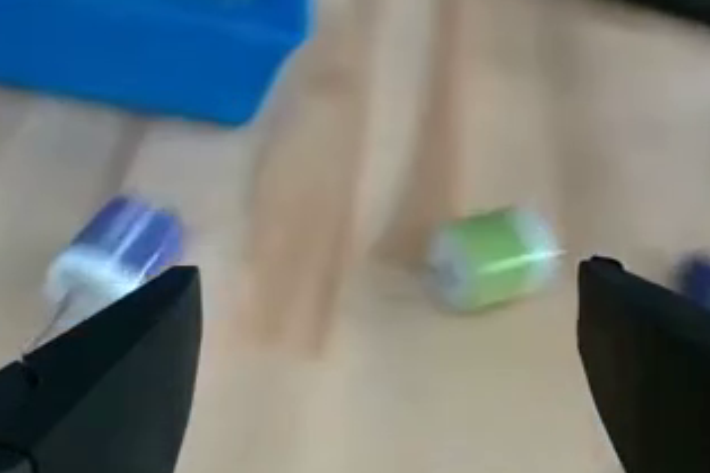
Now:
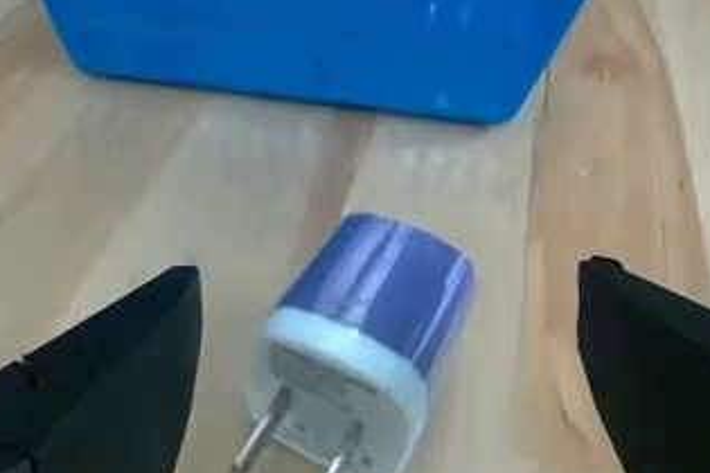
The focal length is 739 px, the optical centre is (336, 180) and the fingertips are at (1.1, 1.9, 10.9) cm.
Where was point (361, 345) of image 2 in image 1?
[117, 269]
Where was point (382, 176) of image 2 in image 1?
[154, 160]
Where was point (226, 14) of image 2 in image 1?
[53, 49]
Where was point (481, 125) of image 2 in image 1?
[229, 125]
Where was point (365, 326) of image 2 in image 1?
[121, 258]
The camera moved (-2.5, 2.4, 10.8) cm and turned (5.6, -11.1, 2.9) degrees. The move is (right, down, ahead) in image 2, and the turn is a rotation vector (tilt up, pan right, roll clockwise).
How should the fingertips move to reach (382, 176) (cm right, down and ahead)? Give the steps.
Match in image 1: (154, 160)
Lens distortion: small
With the camera's turn undone = (154, 160) rotated by (-5.6, 11.1, -2.9) degrees = (302, 238)
Disparity in x = 302 − 382 = -80 px
Pixels from centre = 302 − 336 = -34 px
Depth = (focal length × move right − pixels from centre × move ahead) ÷ disparity = (739 × (-2.5) − (-34) × 10.8) ÷ (-80) = (-1847.5 − (-367.2)) ÷ (-80) = -1480.3 ÷ (-80) = 18.5 cm
Right of the camera = (x − centre x) × depth ÷ focal length = (382 − 336) × 18.5 ÷ 739 = 1.2 cm
Down from the camera = (y − centre y) × depth ÷ focal length = (176 − 180) × 18.5 ÷ 739 = -0.1 cm
Offset = (right, down, depth) − fingertips = (1.2, -0.1, 18.5) − (1.1, 1.9, 10.9) = (0.1, -2.0, 7.6) cm
Between the fingers? no
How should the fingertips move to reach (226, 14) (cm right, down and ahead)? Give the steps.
Match in image 1: (53, 49)
Lens distortion: small
With the camera's turn undone = (53, 49) rotated by (-5.6, 11.1, -2.9) degrees = (206, 138)
Disparity in y = 138 − 14 = 124 px
Pixels from centre = 138 − 180 = -42 px
Depth = (focal length × move down − pixels from centre × move ahead) ÷ disparity = (739 × 2.4 − (-42) × 10.8) ÷ 124 = (1773.6 − (-453.6)) ÷ 124 = 2227.2 ÷ 124 = 18.0 cm
Right of the camera = (x − centre x) × depth ÷ focal length = (226 − 336) × 18.0 ÷ 739 = -2.7 cm
Down from the camera = (y − centre y) × depth ÷ focal length = (14 − 180) × 18.0 ÷ 739 = -4.0 cm
Offset = (right, down, depth) − fingertips = (-2.7, -4.0, 18.0) − (1.1, 1.9, 10.9) = (-3.8, -5.9, 7.1) cm
Between the fingers? no
